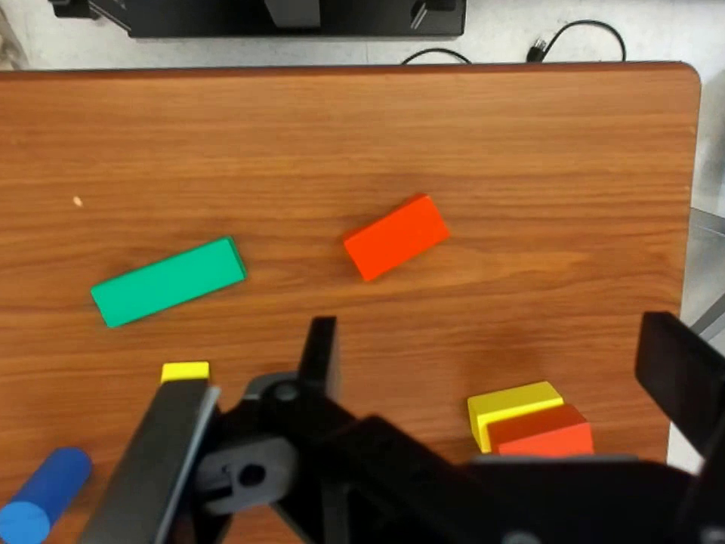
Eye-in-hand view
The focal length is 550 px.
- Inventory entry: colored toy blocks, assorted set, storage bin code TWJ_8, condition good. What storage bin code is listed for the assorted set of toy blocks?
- The storage bin code listed is TWJ_8.
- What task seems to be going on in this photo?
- A gripper seems to be getting ready to pick up or arrange colored blocks.
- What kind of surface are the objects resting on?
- They are resting on a brown tabletop with a wood-grain look.
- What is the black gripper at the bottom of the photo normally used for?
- It is normally used for grasping and moving objects.
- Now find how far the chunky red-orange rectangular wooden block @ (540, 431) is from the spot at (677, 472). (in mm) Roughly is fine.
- I'd say 282 mm.
